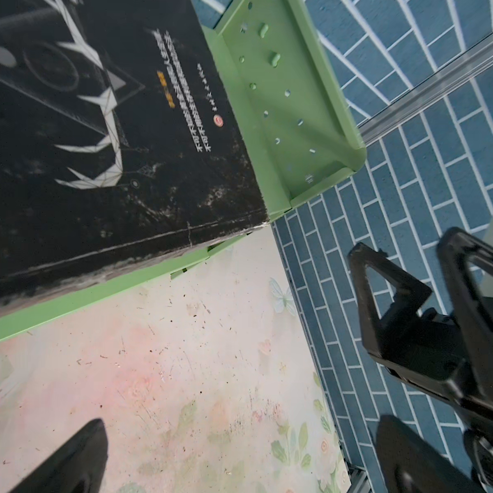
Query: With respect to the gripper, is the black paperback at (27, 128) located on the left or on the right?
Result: Left.
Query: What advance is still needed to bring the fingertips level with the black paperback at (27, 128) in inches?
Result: About 1.5 in.
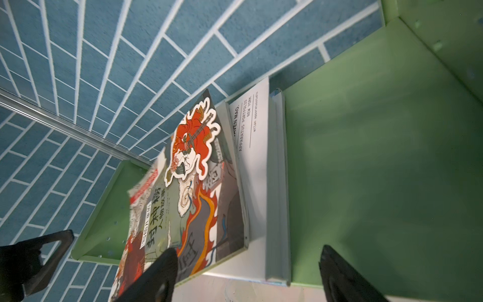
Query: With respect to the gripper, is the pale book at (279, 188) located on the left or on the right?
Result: Right.
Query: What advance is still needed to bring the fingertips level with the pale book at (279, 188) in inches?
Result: About 2.0 in.
